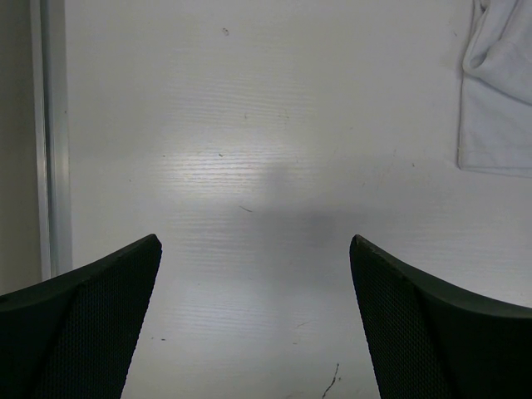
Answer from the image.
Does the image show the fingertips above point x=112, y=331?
Yes.
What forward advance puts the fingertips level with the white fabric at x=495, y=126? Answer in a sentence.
Ignoring sideways offset, the white fabric is ahead of the fingertips along the approach axis by 0.170 m.
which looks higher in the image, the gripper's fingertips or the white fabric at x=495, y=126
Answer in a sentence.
The white fabric at x=495, y=126 is higher in the image.
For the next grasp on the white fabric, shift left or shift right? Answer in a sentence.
To line up with the white fabric, the gripper must shift right.
